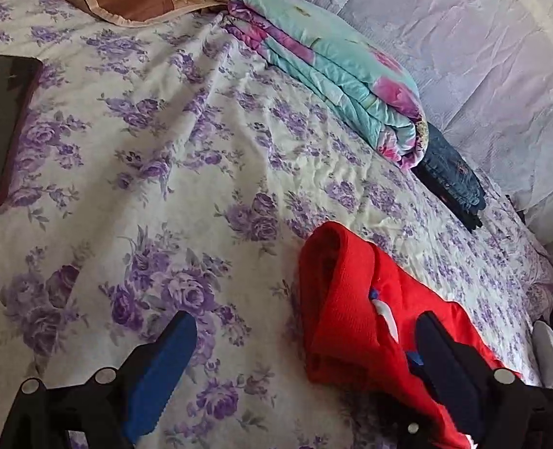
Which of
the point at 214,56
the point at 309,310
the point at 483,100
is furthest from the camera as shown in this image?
the point at 483,100

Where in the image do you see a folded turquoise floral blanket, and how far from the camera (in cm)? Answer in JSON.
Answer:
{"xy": [346, 77], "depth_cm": 45.9}

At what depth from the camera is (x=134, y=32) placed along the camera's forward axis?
0.268 meters

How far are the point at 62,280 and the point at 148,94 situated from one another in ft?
0.592

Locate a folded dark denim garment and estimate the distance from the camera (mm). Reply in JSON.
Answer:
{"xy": [452, 179], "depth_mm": 624}

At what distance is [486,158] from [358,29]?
22.74 inches

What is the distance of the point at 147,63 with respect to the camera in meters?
0.251

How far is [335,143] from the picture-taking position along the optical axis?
0.399 meters

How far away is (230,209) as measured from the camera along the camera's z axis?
209mm

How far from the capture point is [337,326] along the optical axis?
0.496ft

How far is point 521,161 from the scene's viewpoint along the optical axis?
0.733m

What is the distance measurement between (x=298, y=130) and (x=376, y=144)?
0.639 feet

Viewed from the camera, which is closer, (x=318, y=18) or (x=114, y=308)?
(x=114, y=308)

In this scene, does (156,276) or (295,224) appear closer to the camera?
(156,276)

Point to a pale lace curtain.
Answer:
(525, 38)

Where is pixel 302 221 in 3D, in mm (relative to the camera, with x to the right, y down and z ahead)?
(22, -3, 254)

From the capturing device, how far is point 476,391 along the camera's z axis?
2.30 inches

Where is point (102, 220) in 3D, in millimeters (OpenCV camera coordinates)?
(-94, -3, 142)

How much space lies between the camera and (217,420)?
0.116 metres

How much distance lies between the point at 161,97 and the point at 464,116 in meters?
0.901
